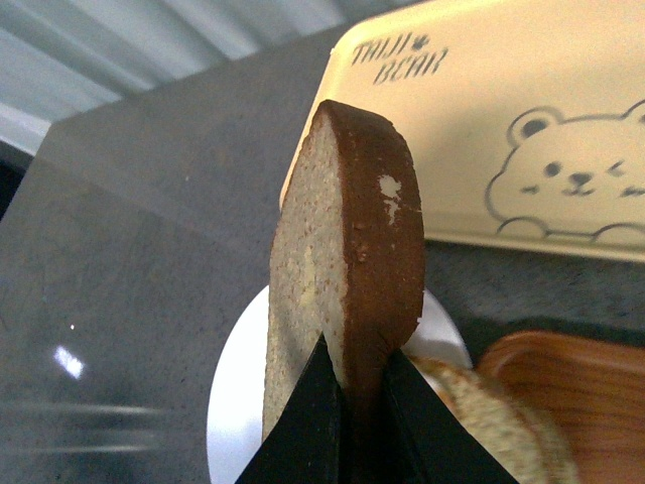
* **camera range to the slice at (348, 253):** 0.08 m.
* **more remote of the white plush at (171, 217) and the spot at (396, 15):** Not in frame.
